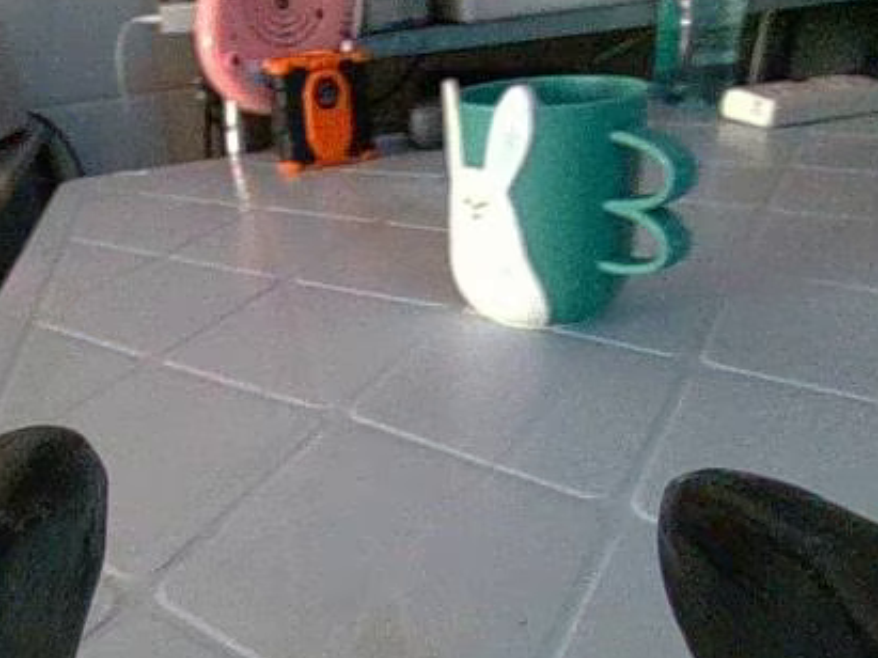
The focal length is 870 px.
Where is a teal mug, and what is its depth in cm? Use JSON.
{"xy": [543, 150], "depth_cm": 31.3}
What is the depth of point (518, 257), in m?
0.34
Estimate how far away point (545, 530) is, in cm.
24.5
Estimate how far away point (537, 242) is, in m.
0.33
